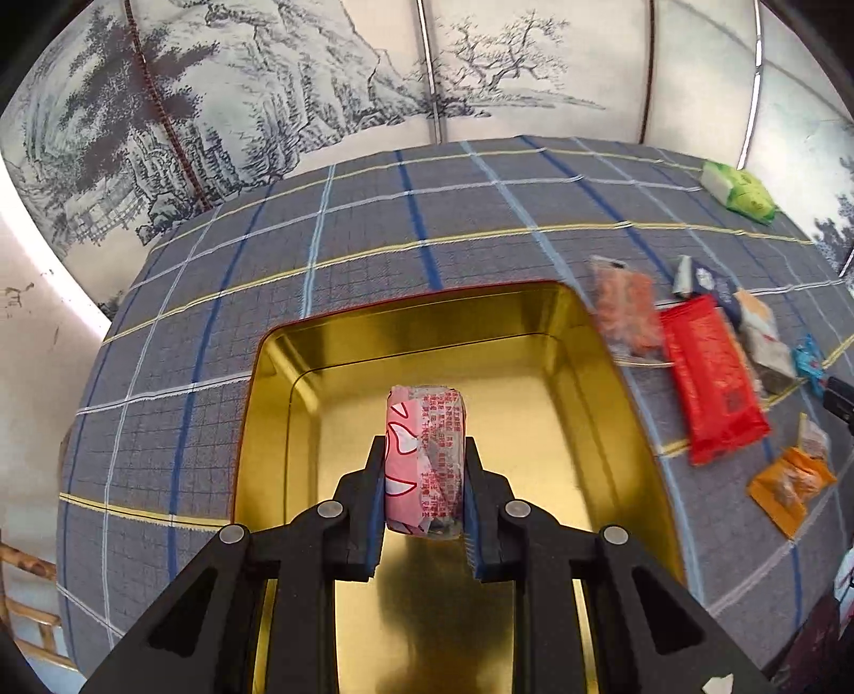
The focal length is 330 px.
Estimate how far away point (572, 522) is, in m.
0.141
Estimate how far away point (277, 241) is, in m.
0.321
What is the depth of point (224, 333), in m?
0.249
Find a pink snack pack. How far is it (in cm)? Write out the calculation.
Location: (425, 418)
Opposite edges: (385, 461), (463, 463)
Size in pixels = sqrt((463 - 385)^2 + (463 - 461)^2) = 78 px
Real size: about 2.5 cm
Depth = focal length * real size / size in pixels = 330 * 2.5 / 78 = 10.6 cm
